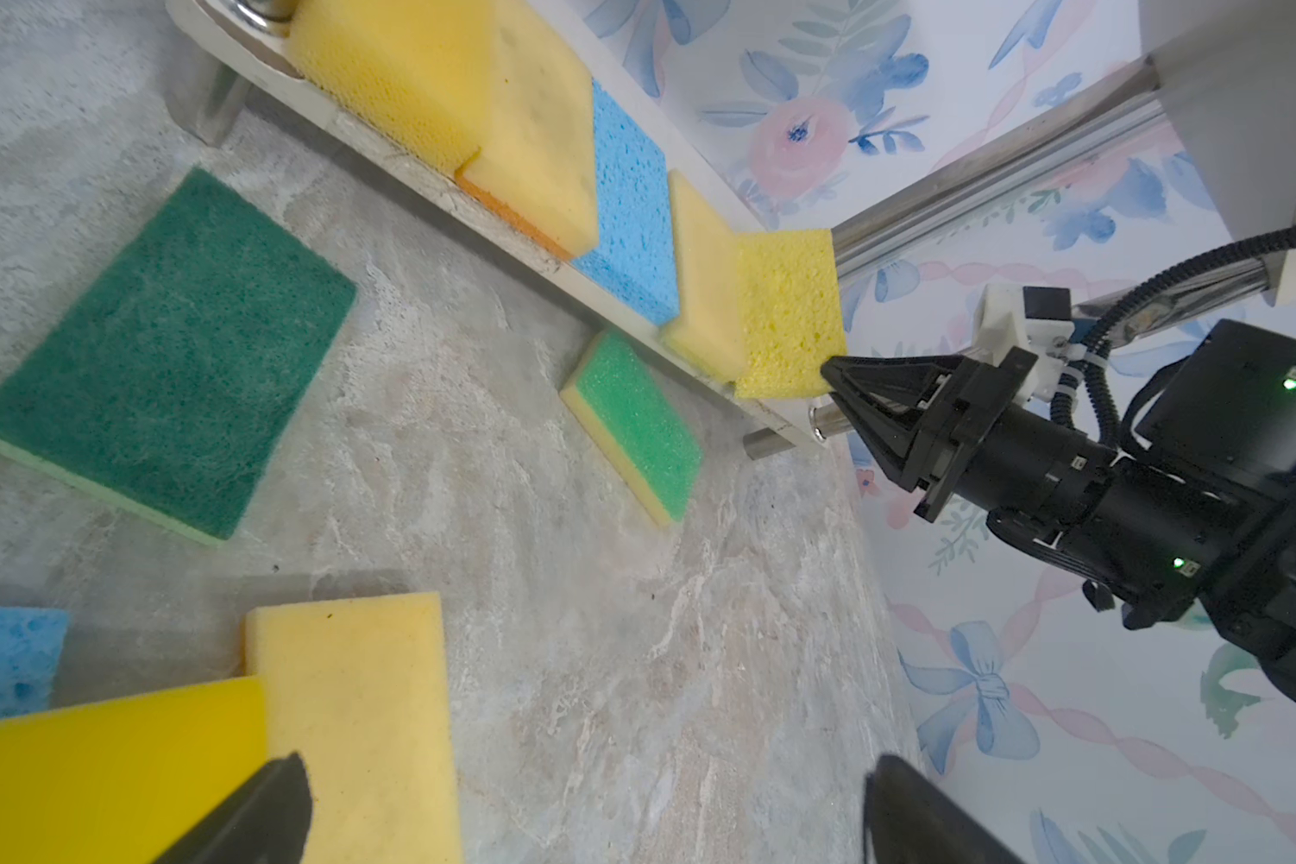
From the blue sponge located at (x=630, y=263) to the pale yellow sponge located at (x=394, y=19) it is 5.8 in.
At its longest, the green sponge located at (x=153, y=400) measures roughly 4.6 in.
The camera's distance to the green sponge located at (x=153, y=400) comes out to 7.4 in.
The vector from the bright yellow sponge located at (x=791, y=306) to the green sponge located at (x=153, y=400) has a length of 14.4 in.
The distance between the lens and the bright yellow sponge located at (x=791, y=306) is 15.9 in.
